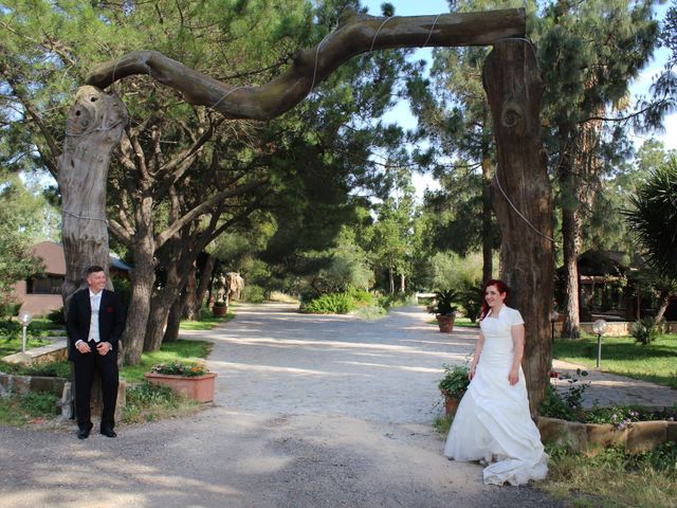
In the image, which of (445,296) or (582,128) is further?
(445,296)

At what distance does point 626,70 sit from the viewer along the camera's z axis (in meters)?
15.6

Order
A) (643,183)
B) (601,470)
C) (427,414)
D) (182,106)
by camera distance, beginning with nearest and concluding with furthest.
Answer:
(601,470), (427,414), (182,106), (643,183)

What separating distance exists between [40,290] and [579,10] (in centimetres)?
2780

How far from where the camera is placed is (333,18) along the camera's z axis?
35.0 feet

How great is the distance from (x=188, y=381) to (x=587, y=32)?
45.0ft

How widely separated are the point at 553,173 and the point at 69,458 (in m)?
15.7

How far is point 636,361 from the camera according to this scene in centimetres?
1459

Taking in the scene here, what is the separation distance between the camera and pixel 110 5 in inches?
399

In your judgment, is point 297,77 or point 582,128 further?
point 582,128

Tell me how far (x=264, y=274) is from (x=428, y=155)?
29221 millimetres

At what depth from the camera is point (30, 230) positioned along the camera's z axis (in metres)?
22.3

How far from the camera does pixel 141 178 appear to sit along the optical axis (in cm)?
1199

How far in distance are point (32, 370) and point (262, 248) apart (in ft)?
59.2

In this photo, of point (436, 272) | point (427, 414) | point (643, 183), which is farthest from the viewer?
point (436, 272)

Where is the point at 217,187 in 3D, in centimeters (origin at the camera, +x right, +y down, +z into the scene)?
(-287, -156, 1457)

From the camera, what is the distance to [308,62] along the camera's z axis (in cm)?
516

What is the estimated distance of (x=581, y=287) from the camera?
29.8 metres

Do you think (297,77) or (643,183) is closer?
(297,77)

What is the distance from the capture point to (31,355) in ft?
36.8

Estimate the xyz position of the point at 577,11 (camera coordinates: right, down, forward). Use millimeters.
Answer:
(6672, -6790, 17219)

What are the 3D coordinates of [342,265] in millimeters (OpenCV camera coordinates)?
(232, 697, 38656)

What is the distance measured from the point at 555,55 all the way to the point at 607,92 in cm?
197
